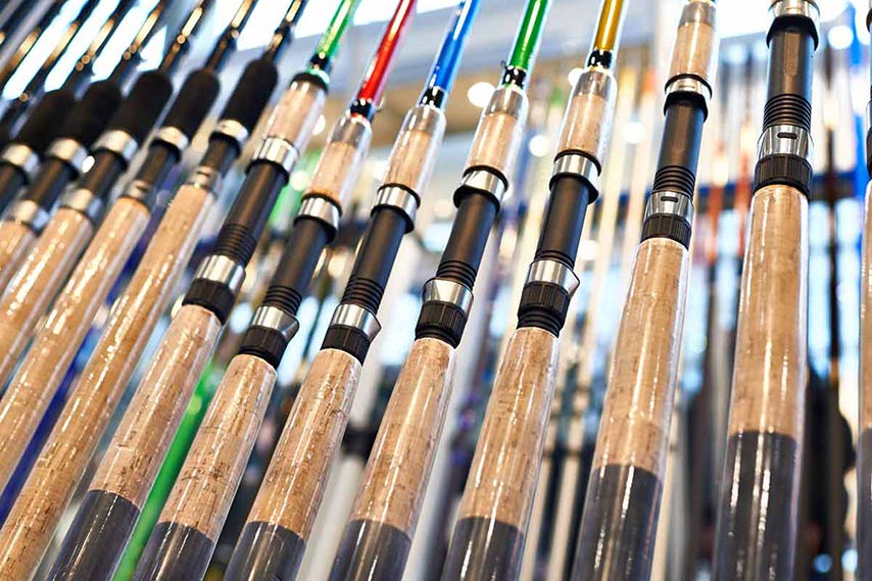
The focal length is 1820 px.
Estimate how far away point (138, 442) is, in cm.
90.9
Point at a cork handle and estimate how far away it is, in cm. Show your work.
Location: (773, 317)
Edges: (765, 432), (779, 187)
Apparent span = sqrt((779 - 765)^2 + (432 - 187)^2) = 245 px
Actual span ≈ 10.7 cm
Distance from the camera = focal length * actual span / apparent span = 1820 * 10.7 / 245 = 79.5 cm
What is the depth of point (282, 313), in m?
0.931
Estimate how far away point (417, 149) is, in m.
1.006
